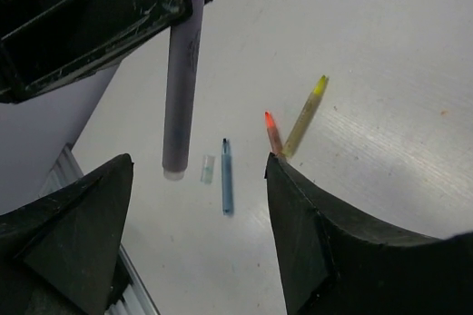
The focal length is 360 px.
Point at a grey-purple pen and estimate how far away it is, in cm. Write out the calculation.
Location: (183, 44)
Opposite edges: (170, 43), (198, 46)
Span in the image = sqrt((198 - 170)^2 + (46 - 43)^2) = 28 px
Physical span: about 1.0 cm
Depth = focal length * physical span / span in the image = 360 * 1.0 / 28 = 12.9 cm
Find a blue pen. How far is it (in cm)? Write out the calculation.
Location: (226, 150)
Opposite edges: (225, 139), (228, 214)
Span in the image = sqrt((228 - 225)^2 + (214 - 139)^2) = 75 px
Physical span: about 10.3 cm
Depth = focal length * physical span / span in the image = 360 * 10.3 / 75 = 49.4 cm
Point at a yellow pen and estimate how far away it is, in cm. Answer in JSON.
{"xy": [309, 109], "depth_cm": 43.3}
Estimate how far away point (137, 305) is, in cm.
51.9
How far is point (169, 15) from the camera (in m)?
0.118
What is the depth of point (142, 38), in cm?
13.4
